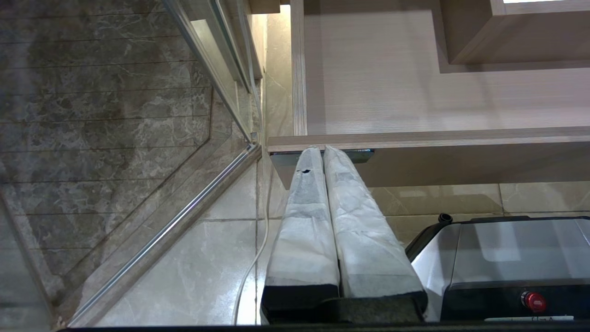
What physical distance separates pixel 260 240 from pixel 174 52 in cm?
55.0

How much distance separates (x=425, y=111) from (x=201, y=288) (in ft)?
1.909

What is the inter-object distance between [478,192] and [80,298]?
3.050 ft

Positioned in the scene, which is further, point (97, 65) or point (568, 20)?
point (97, 65)

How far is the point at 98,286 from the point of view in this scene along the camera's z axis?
0.652 metres

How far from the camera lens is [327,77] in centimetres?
49.7

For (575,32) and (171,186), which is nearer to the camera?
(575,32)

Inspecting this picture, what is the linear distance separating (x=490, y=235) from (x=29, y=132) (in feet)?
3.393

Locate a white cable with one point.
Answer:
(267,227)

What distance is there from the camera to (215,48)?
1.460 feet

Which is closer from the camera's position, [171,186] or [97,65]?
[171,186]

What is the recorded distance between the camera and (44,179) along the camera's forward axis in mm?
721

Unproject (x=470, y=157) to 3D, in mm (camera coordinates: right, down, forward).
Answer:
(179, -11, 302)

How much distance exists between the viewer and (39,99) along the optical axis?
0.776m

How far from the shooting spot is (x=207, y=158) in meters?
0.723

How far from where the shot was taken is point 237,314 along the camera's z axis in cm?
64.8

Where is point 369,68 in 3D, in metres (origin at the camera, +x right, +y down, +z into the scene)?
(0.125, -0.166, 0.497)

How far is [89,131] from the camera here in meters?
0.746
